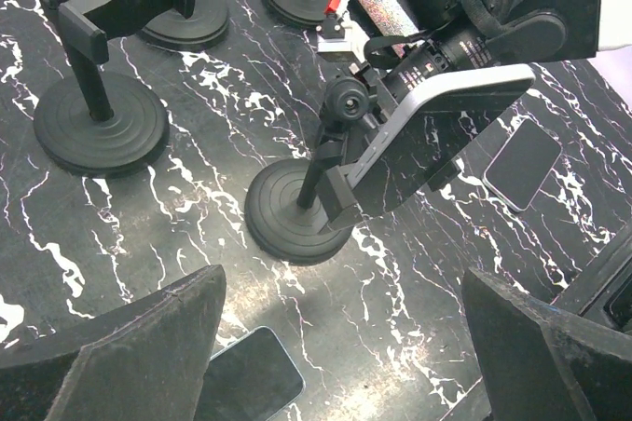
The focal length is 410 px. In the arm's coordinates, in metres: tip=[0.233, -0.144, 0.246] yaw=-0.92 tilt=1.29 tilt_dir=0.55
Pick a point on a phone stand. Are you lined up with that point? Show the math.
Phone stand: pixel (102, 135)
Going straight down, the gripper lands at: (256, 344)
Error right in the picture ≈ -0.157 m
Error up in the picture ≈ 0.176 m
Picture right, in the arm's axes = (cos(yaw), sin(yaw)) = (cos(-0.92), sin(-0.92)) = (0.606, -0.796)
Picture up, in the arm's axes = (-sin(yaw), cos(yaw)) = (0.796, 0.606)
Move = error right * picture right + error up * picture up = -0.157 * (0.606, -0.796) + 0.176 * (0.796, 0.606) = (0.045, 0.232) m
New position = tip + move = (0.233, -0.144) + (0.045, 0.232) = (0.278, 0.088) m
Length of the move = sqrt(0.045^2 + 0.232^2) = 0.236 m
Lined up (within 0.02 m)? 0.236 >= 0.02, so no
